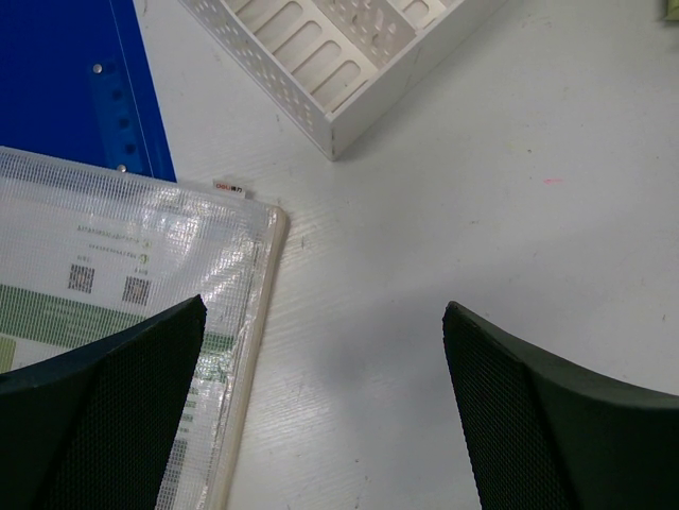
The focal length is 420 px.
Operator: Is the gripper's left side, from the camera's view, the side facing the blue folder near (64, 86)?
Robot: yes
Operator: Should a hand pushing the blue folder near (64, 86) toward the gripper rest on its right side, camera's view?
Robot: no
